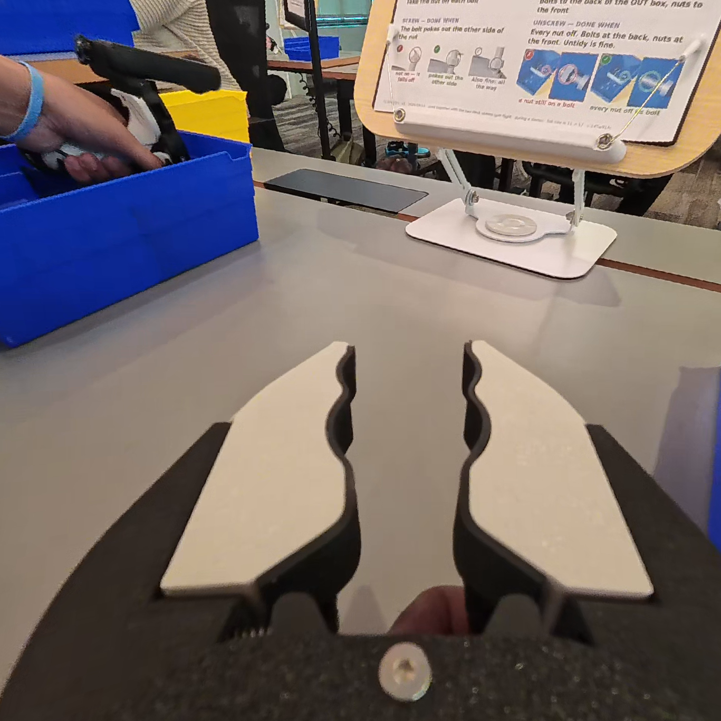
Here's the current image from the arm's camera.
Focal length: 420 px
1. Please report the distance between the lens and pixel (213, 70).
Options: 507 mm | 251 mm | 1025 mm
507 mm
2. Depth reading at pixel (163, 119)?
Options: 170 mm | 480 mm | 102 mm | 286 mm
480 mm
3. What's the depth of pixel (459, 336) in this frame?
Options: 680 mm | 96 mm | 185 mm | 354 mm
354 mm
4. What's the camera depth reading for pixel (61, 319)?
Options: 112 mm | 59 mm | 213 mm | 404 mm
404 mm
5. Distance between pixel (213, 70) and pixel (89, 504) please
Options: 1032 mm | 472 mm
472 mm
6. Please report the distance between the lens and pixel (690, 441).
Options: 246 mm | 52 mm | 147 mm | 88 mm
246 mm
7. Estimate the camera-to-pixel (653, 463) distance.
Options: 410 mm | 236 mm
236 mm
